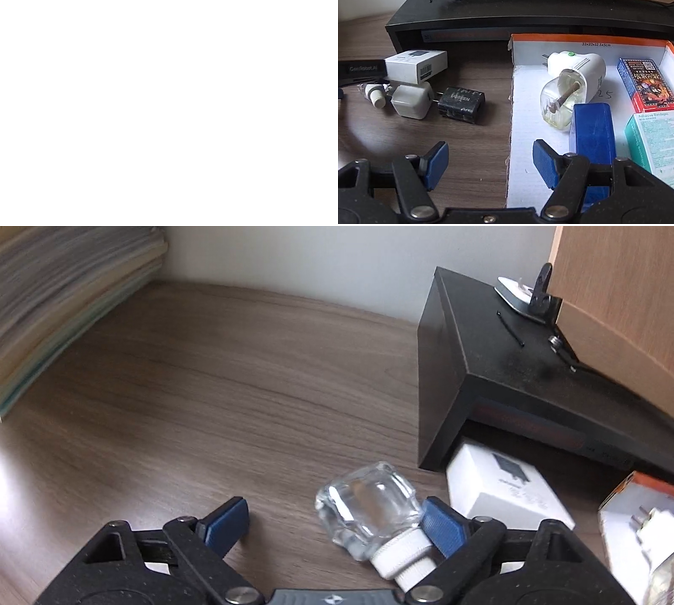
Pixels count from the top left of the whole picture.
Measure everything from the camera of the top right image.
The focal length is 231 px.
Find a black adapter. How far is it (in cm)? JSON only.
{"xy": [461, 105], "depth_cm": 24.5}
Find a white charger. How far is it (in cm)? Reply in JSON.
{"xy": [411, 103], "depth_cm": 24.8}
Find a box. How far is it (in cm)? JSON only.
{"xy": [520, 121], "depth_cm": 24.4}
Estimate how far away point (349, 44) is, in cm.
41.9
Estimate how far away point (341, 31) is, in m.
0.476
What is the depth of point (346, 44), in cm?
42.2
